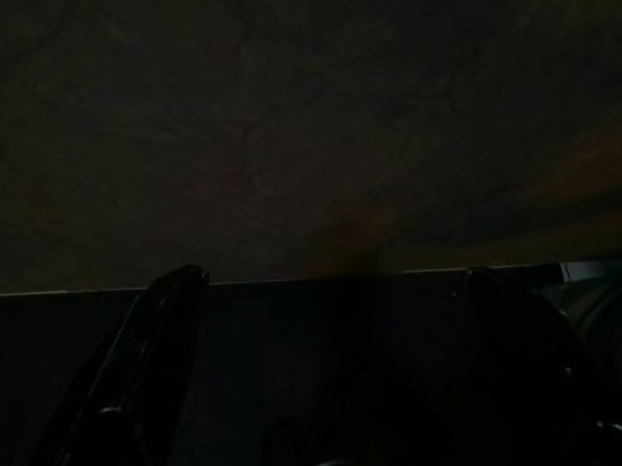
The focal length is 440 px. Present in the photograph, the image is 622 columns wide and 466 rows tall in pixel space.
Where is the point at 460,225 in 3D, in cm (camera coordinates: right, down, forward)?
(16.8, -0.9, 49.6)

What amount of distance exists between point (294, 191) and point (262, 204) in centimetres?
3.6

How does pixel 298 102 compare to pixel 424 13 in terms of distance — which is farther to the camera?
pixel 298 102

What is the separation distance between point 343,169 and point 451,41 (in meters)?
0.135

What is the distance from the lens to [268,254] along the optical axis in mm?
532

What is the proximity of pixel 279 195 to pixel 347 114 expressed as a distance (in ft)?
0.394

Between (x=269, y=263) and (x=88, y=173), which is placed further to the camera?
(x=269, y=263)

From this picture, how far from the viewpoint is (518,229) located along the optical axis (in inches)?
21.16

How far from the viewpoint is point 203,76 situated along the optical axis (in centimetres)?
21.4

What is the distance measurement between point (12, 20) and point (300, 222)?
0.954 ft

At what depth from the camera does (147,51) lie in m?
0.194

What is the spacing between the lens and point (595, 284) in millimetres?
840

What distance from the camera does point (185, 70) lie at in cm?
20.9

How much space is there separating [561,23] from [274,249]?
368mm

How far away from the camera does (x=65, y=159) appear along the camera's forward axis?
10.81 inches

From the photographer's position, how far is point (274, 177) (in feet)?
1.080

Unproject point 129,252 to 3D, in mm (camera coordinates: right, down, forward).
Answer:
(-198, 21, 471)

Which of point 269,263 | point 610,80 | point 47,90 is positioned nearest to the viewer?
point 47,90

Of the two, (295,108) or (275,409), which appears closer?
(295,108)

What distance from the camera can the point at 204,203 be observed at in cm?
36.4

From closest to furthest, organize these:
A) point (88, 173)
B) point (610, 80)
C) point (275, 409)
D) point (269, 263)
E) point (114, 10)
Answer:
point (114, 10) → point (610, 80) → point (88, 173) → point (269, 263) → point (275, 409)

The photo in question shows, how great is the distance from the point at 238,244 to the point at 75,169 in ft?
0.711

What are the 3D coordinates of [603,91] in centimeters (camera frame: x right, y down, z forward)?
(17.5, -8.5, 26.3)
